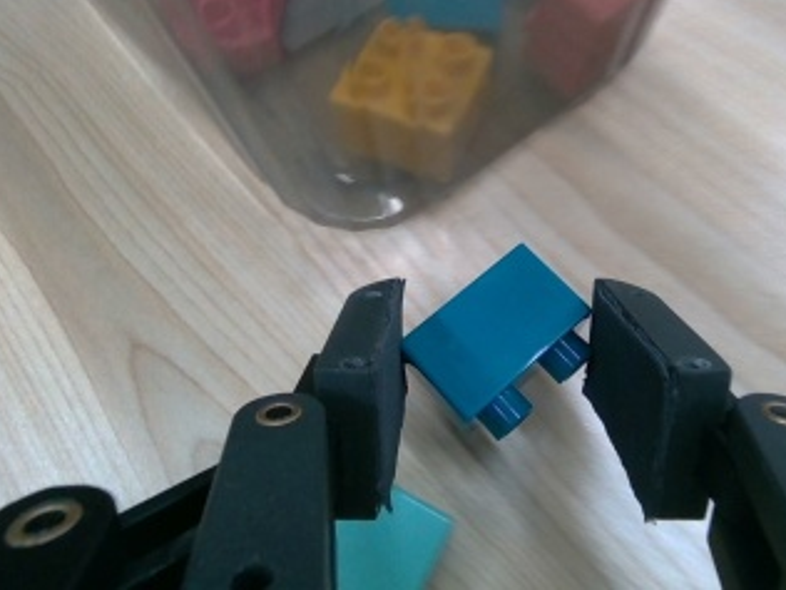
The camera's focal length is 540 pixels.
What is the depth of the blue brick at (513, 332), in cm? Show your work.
Physical size ≈ 2.9 cm
Edges: (444, 397), (566, 283)
Size in the image = √((566 - 444)² + (397 - 283)²) = 167 px
Distance = focal length × physical size / size in the image = 540 × 2.9 / 167 = 9.4 cm
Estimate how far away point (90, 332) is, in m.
0.133
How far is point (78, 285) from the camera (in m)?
0.139
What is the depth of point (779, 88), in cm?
16.2
